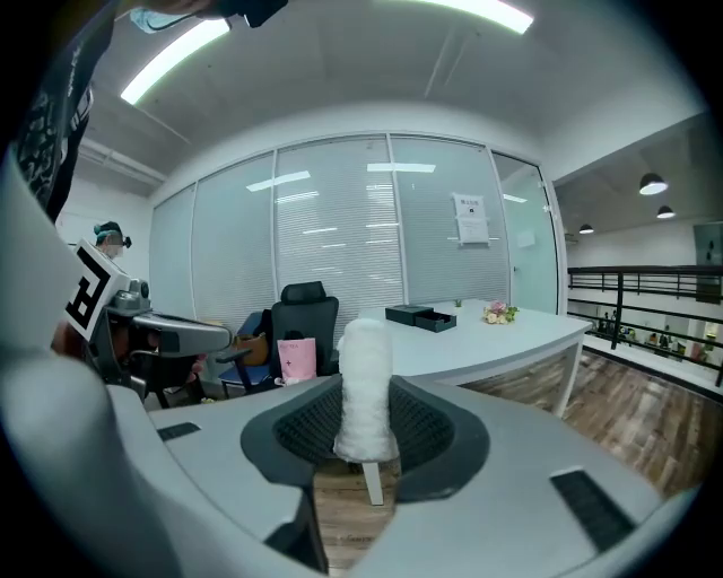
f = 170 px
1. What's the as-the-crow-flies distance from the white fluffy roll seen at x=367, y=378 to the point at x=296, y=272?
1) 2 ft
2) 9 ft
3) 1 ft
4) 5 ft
4
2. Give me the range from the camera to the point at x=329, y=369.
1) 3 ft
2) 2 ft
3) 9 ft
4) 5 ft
1
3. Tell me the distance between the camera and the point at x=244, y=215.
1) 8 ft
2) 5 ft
2
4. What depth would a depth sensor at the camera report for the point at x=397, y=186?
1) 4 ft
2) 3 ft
1
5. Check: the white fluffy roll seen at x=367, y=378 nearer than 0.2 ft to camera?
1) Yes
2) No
2
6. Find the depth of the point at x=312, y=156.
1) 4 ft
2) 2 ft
1
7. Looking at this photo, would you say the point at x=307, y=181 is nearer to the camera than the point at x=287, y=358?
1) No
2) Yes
1
